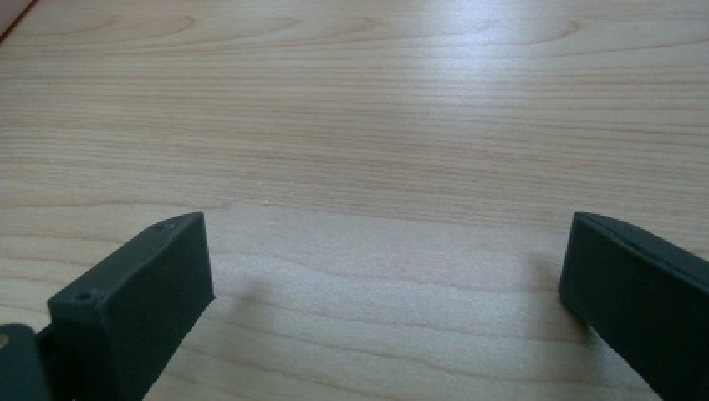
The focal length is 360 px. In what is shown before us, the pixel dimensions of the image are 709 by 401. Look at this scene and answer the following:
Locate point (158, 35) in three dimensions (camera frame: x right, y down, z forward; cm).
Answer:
(-9.0, -7.7, 16.7)

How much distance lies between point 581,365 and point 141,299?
0.321 feet

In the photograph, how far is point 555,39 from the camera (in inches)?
5.56

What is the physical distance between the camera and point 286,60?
0.491ft

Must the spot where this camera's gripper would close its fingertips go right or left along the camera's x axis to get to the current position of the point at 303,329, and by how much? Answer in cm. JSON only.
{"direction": "left", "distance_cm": 2.2}

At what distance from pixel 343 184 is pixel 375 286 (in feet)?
0.115

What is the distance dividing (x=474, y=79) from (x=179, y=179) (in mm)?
112

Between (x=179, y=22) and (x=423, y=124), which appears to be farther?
(x=179, y=22)

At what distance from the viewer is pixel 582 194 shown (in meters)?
0.109

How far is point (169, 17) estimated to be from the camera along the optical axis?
0.567 ft

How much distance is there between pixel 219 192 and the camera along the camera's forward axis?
121 millimetres

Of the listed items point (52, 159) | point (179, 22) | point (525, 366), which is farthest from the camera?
point (179, 22)

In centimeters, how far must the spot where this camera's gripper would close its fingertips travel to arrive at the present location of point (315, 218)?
2.1

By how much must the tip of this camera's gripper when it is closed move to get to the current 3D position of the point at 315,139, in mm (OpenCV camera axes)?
(-22, -30, 16)

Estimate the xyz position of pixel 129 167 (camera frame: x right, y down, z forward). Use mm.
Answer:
(-81, -12, 130)

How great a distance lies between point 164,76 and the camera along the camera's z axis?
0.501 ft

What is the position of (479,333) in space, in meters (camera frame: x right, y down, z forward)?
(0.032, 0.034, 0.093)

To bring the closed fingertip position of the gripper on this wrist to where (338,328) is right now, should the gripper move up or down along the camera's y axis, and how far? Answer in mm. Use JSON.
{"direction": "down", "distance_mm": 26}

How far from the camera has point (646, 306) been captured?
0.213ft

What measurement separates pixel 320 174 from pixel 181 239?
5.5 centimetres

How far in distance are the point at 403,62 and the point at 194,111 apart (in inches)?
3.31

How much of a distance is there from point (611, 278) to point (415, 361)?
48 mm

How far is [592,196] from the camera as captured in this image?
0.108 meters

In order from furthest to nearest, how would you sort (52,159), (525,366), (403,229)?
(52,159) > (403,229) > (525,366)

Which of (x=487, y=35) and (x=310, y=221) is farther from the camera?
(x=487, y=35)

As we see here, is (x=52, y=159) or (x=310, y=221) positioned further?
(x=52, y=159)

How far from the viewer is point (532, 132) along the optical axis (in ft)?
0.397
